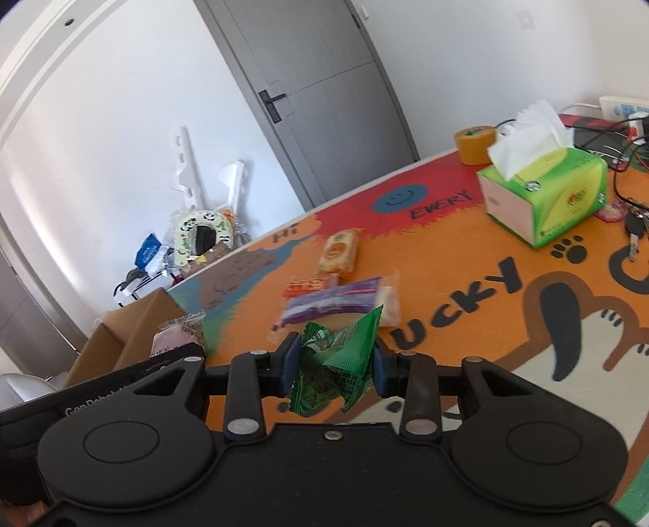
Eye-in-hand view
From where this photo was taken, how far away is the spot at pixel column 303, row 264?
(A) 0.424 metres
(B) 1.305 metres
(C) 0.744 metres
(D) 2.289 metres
A

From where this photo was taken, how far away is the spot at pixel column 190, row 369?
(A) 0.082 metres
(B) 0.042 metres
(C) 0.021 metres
A

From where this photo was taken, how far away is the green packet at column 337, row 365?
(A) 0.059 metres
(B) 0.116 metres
B

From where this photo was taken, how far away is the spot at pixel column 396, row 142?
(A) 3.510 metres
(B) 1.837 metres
B

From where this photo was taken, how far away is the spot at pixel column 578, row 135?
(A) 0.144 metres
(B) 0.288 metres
B

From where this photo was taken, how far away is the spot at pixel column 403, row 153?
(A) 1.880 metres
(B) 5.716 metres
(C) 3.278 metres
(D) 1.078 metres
A

